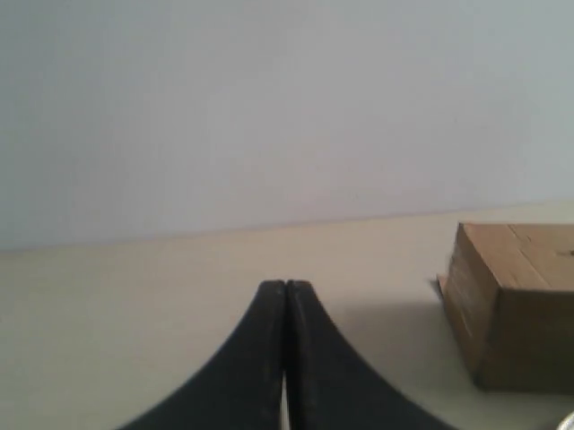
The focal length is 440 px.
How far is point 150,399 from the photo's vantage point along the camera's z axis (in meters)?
0.393

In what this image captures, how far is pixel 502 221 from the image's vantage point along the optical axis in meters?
0.721

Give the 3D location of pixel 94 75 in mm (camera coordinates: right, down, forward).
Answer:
(-264, -163, 613)

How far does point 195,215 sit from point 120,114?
0.188 metres

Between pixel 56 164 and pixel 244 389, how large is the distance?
674mm

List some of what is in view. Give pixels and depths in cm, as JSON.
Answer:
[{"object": "box", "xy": [516, 305], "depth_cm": 34.9}]

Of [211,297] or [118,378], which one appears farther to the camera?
[211,297]

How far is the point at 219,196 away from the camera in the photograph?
70.0 cm

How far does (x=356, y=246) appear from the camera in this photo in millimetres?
656

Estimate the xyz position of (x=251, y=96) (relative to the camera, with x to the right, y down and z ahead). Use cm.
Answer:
(-5.2, -14.4, 64.6)

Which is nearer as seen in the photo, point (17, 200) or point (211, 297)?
point (211, 297)

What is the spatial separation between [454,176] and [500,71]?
176 mm

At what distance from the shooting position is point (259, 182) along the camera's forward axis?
69.9 centimetres

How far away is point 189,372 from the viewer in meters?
0.423

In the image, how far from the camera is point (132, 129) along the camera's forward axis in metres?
0.645

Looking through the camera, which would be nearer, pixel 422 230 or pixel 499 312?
pixel 499 312

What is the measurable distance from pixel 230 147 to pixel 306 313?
1.938 feet

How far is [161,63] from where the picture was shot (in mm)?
616
